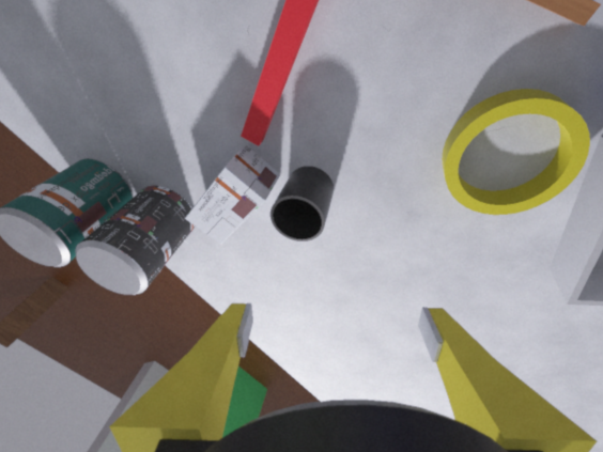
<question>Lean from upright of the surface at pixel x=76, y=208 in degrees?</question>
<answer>0 deg</answer>
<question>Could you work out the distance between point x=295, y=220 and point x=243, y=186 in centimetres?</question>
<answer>6.4 cm</answer>
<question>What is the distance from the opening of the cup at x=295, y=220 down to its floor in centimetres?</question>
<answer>5.3 cm</answer>
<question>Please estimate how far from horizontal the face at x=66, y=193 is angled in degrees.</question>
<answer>90 deg</answer>
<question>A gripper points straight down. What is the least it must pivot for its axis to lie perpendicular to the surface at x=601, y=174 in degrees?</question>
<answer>90 deg</answer>
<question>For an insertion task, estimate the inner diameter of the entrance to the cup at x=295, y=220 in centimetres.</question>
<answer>4.6 cm</answer>
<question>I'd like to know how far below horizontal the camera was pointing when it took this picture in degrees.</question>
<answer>50 deg</answer>
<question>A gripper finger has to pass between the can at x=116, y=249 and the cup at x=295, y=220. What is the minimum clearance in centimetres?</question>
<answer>12.6 cm</answer>
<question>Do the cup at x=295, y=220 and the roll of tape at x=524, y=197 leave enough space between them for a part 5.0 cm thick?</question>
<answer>Yes</answer>
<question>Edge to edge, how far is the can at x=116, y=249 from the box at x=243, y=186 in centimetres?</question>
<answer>2.8 cm</answer>
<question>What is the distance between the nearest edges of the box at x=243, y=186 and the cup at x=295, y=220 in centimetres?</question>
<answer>0.8 cm</answer>
